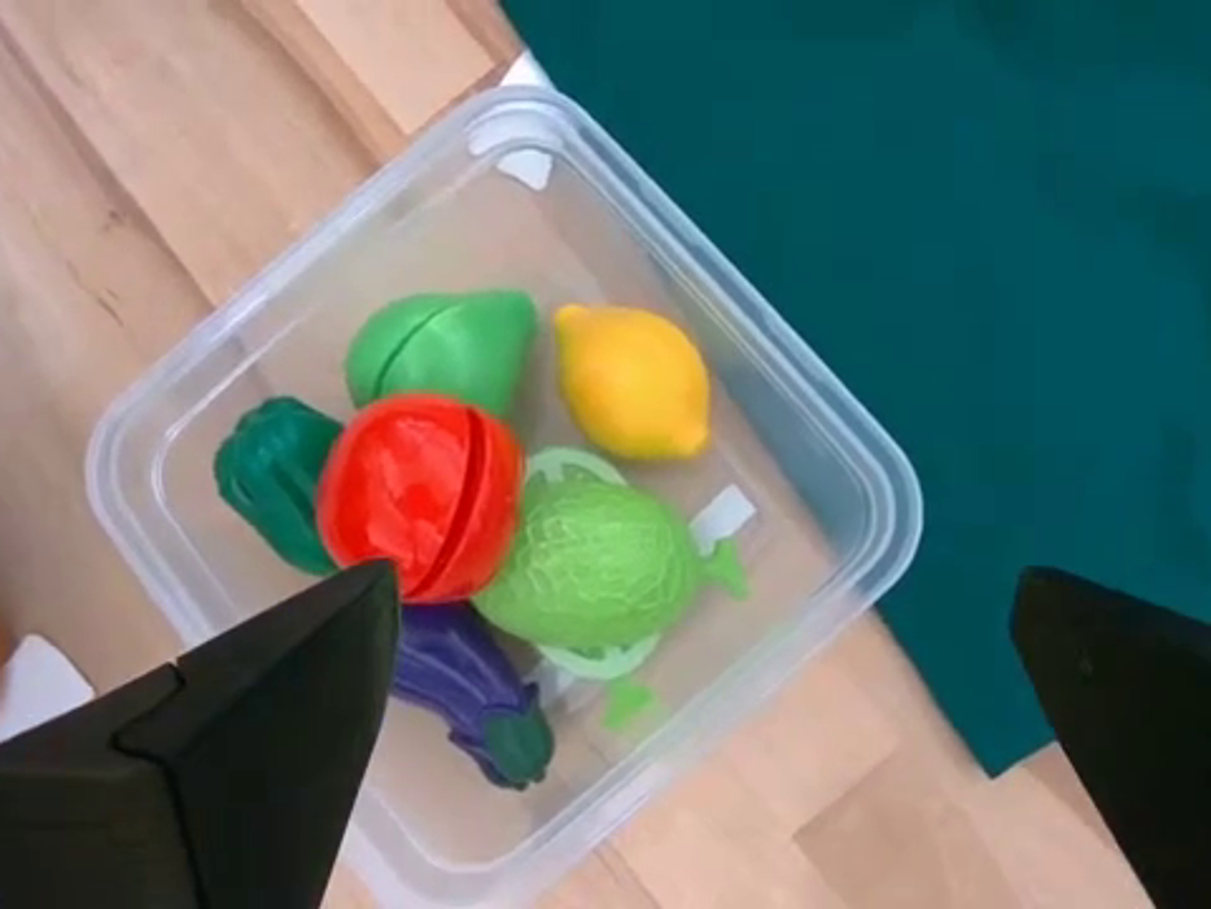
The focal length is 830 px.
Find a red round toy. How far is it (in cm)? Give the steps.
Position in the image: (425, 463)
Edge pixels: (335, 452), (511, 540)
Size in the image = sqrt((511 - 335)^2 + (540 - 452)^2) = 197 px
True size ≈ 4.8 cm
Depth = focal length * true size / size in the image = 830 * 4.8 / 197 = 20.2 cm
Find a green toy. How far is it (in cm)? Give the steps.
Position in the image: (442, 342)
Edge pixels: (352, 344), (528, 354)
Size in the image = sqrt((528 - 352)^2 + (354 - 344)^2) = 176 px
True size ≈ 5.2 cm
Depth = focal length * true size / size in the image = 830 * 5.2 / 176 = 24.5 cm
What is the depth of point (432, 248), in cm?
28.9
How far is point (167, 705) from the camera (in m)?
0.07
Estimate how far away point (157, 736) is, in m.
0.06
